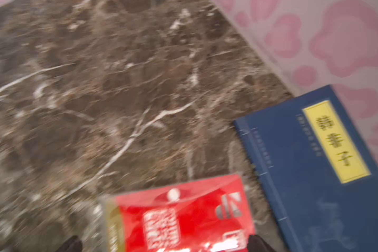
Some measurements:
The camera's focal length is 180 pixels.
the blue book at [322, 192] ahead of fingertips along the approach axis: 9 cm
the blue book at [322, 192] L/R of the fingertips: Right
